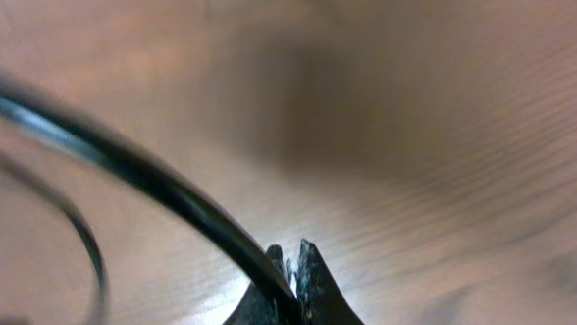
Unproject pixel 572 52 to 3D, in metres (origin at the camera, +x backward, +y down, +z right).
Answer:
(-0.184, -0.063, 0.164)

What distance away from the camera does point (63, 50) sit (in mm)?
204

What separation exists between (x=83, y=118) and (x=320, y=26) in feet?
0.526

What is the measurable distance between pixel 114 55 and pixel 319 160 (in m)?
0.147

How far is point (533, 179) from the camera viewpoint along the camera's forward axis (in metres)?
0.183

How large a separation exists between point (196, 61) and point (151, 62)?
0.096 feet

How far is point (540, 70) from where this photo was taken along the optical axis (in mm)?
185

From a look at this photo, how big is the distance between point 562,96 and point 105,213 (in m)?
0.283

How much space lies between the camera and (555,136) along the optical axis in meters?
0.183

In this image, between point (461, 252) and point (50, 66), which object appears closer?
point (461, 252)

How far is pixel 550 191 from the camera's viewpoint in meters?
0.182

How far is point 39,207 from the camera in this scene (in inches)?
7.91

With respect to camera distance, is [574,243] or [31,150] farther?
[31,150]

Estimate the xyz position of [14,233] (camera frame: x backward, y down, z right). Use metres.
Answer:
(-0.201, 0.046, -0.177)

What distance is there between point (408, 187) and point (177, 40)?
168 millimetres

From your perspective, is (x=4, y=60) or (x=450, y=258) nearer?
(x=450, y=258)

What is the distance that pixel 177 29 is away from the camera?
20.0 cm

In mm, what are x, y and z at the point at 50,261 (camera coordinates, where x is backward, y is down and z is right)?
(-199, 63, -152)

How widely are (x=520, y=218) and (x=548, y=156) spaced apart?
0.128 ft

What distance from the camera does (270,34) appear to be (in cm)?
19.6

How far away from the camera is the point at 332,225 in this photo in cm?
18.9
